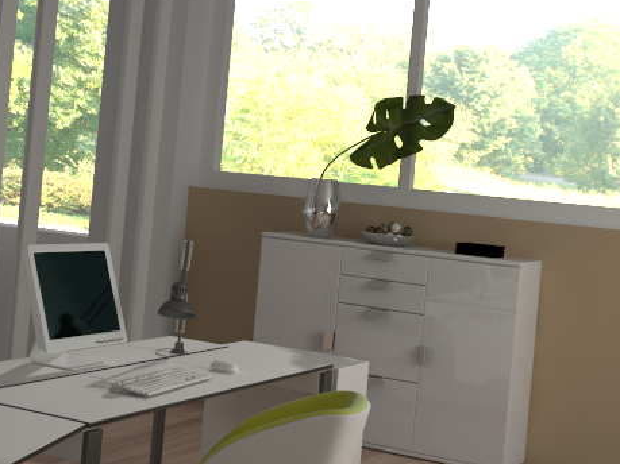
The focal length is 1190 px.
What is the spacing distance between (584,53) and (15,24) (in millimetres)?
3013

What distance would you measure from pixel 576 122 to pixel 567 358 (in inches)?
50.0

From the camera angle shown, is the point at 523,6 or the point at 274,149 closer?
the point at 523,6

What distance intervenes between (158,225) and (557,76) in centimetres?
256

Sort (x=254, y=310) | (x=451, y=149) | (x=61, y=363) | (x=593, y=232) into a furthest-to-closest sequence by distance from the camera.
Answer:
1. (x=254, y=310)
2. (x=451, y=149)
3. (x=593, y=232)
4. (x=61, y=363)

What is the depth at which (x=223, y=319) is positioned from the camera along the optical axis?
7.32 m

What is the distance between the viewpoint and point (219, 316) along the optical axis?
289 inches

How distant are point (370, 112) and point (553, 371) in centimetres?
182

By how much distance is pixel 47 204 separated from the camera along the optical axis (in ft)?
21.0

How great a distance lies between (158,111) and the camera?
23.8 ft

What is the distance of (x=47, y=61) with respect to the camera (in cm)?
625

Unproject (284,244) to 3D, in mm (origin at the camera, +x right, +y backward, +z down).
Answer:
(-144, -6697, 69)

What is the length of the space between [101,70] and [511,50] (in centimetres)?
230

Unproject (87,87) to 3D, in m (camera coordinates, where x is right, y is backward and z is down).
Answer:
(-1.24, -6.57, -0.81)

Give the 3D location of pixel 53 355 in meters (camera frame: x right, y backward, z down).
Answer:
(-0.94, -4.42, 0.45)

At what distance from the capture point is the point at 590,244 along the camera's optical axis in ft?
20.6

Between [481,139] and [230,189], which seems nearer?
[481,139]

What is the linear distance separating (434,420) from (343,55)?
87.4 inches

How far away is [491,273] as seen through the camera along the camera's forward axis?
615 centimetres

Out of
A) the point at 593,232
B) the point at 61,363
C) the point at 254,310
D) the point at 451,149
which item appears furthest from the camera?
the point at 254,310

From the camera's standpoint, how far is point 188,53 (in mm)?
7254

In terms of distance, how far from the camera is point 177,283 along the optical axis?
4.41 meters

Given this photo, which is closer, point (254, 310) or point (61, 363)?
point (61, 363)
